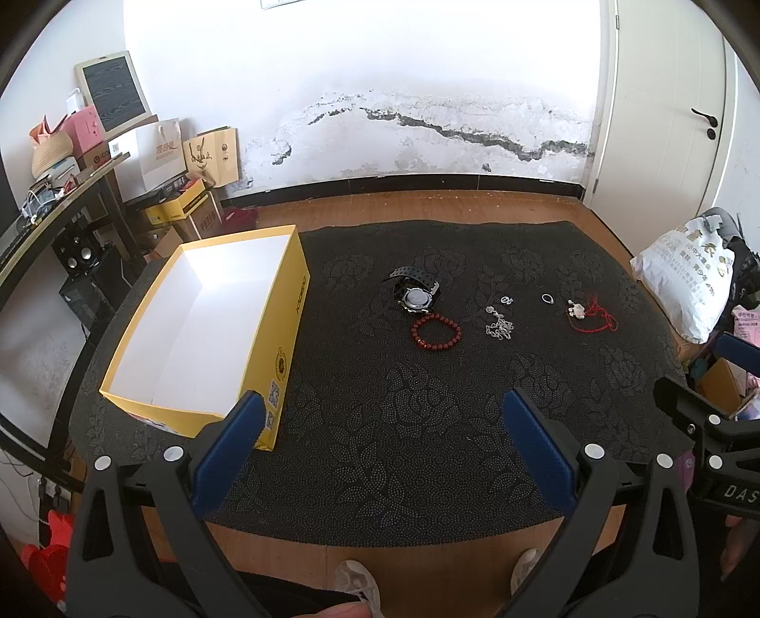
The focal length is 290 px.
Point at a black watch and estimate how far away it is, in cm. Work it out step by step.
Pixel: (415, 290)
Endpoints: (394, 269), (431, 306)
Apparent size = √((431 - 394)² + (306 - 269)²) = 52 px
Actual size ≈ 7.3 cm
Distance from the camera = focal length · actual size / apparent size = 290 · 7.3 / 52 = 40.7 cm
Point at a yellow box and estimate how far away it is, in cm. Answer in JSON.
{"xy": [175, 209], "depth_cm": 108.3}
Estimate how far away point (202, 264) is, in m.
0.46
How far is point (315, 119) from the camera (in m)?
1.33
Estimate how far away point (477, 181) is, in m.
1.60
